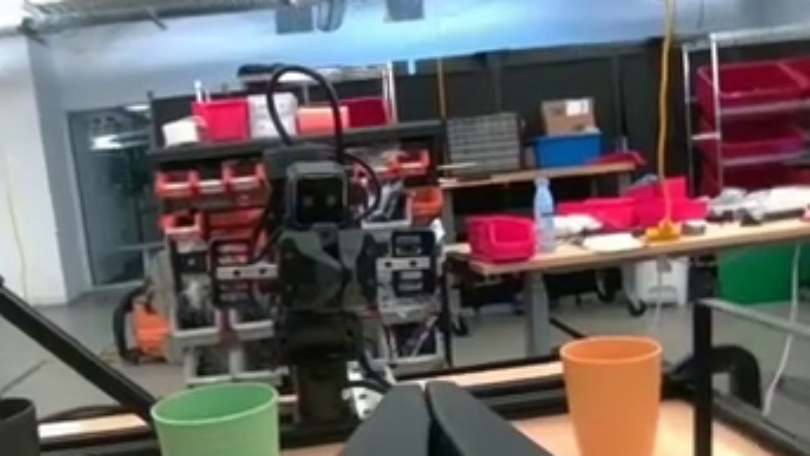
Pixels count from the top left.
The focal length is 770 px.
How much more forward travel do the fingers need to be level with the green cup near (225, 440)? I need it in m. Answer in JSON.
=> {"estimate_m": 0.32}
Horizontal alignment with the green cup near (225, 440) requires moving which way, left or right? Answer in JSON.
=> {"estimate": "left"}
